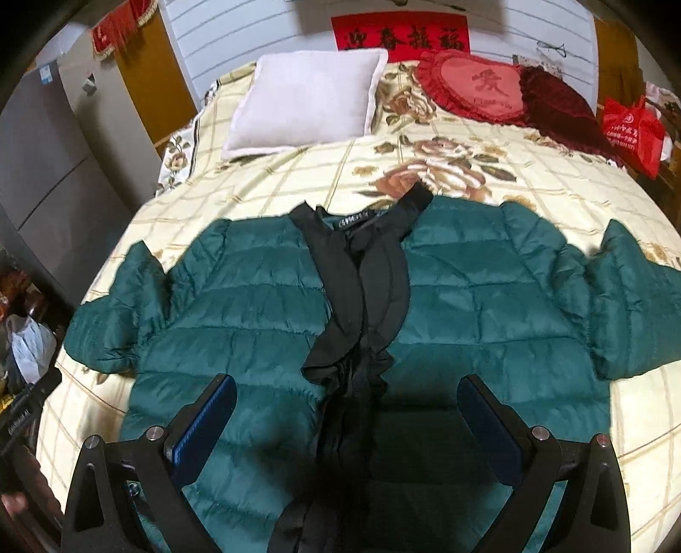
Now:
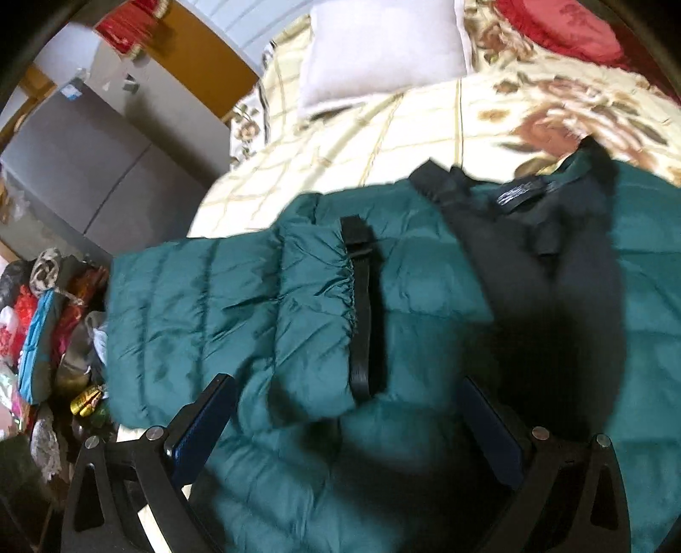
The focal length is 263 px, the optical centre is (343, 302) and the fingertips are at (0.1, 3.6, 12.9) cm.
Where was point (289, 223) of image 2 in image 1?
[207, 238]
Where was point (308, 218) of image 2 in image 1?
[221, 234]
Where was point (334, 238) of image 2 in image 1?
[234, 248]
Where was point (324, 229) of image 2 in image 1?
[229, 242]
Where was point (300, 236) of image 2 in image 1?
[212, 247]
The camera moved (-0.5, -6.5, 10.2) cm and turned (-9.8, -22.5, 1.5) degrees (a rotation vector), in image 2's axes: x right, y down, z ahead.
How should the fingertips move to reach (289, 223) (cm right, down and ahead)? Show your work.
Match in image 1: (207, 238)
Lens distortion: too large to triangulate
Depth ~ 20.6 cm
Right of the camera ~ -4.4 cm
Down from the camera ~ -6.4 cm
From the fingertips = (right, down, depth) - fingertips = (-4.4, -6.4, 20.6) - (0.1, 3.6, 12.9) = (-4.5, -10.0, 7.7) cm
Would the fingertips close on that exact spot? no
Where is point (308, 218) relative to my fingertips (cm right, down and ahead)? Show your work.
Match in image 1: (221, 234)
Lens distortion: too large to triangulate
Depth ~ 21.3 cm
Right of the camera ~ -2.9 cm
Down from the camera ~ -7.1 cm
From the fingertips = (right, down, depth) - fingertips = (-2.9, -7.1, 21.3) - (0.1, 3.6, 12.9) = (-3.0, -10.7, 8.4) cm
Would the fingertips close on that exact spot? no
